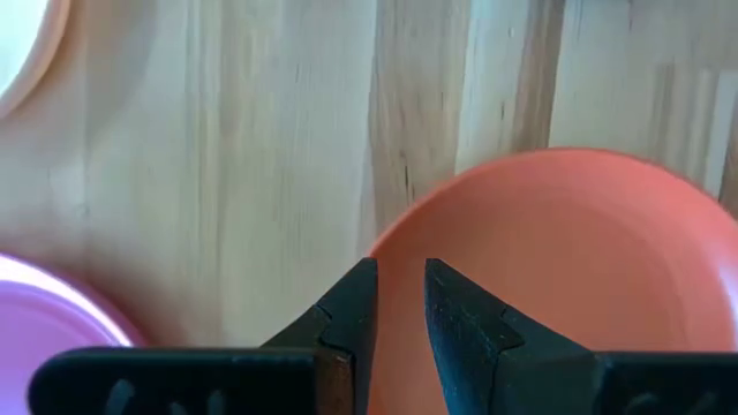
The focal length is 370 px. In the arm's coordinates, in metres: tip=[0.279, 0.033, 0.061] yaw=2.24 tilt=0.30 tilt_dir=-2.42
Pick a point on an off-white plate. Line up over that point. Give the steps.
Off-white plate: pixel (39, 29)
Spot straight below the gripper: (397, 248)
Error right in the picture ≈ -0.155 m
Error up in the picture ≈ 0.097 m
Picture right, in the arm's axes = (cos(yaw), sin(yaw)) = (cos(2.24), sin(2.24)) = (-0.620, 0.784)
Picture up, in the arm's axes = (-sin(yaw), cos(yaw)) = (-0.784, -0.620)
Move = error right * picture right + error up * picture up = -0.155 * (-0.620, 0.784) + 0.097 * (-0.784, -0.620) = (0.020, -0.182) m
New position = tip + move = (0.279, 0.033) + (0.020, -0.182) = (0.299, -0.149) m
Distance to move = sqrt(0.020^2 + (-0.182)^2) = 0.183 m
Lined up before moving (within 0.02 m)? 0.183 >= 0.02, so no
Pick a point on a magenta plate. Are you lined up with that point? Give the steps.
Magenta plate: pixel (58, 318)
Spot straight below the gripper: (397, 248)
Error right in the picture ≈ -0.163 m
Error up in the picture ≈ -0.035 m
Picture right, in the arm's axes = (cos(yaw), sin(yaw)) = (cos(2.24), sin(2.24)) = (-0.620, 0.784)
Picture up, in the arm's axes = (-sin(yaw), cos(yaw)) = (-0.784, -0.620)
Move = error right * picture right + error up * picture up = -0.163 * (-0.620, 0.784) + (-0.035) * (-0.784, -0.620) = (0.129, -0.106) m
New position = tip + move = (0.279, 0.033) + (0.129, -0.106) = (0.408, -0.073) m
Distance to move = sqrt(0.129^2 + (-0.106)^2) = 0.167 m
Lined up (within 0.02 m)? 0.167 >= 0.02, so no
